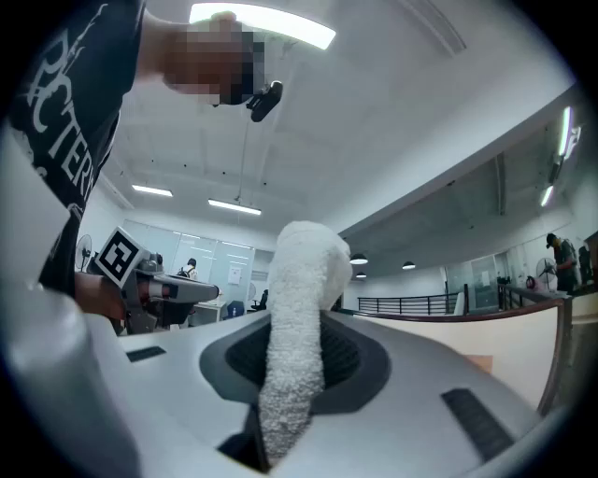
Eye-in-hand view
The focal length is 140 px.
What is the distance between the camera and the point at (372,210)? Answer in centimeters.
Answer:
164.2 centimeters
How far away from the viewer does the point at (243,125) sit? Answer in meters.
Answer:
2.074 meters
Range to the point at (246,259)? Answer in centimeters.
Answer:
374.3 centimeters
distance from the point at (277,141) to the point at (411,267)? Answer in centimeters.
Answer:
599.5 centimeters
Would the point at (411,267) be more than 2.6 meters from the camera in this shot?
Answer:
yes
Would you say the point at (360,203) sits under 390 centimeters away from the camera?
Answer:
yes
